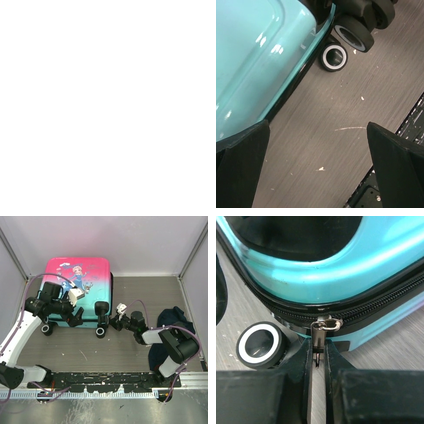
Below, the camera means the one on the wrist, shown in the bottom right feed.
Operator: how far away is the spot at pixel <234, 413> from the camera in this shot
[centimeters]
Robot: 3.0
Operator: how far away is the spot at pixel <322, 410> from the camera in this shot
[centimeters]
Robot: 19.1
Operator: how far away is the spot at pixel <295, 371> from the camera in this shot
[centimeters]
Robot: 7.8
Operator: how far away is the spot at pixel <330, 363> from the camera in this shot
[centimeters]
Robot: 8.9
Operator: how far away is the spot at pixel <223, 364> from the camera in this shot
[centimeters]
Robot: 23.1
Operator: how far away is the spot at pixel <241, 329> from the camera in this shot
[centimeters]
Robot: 25.3
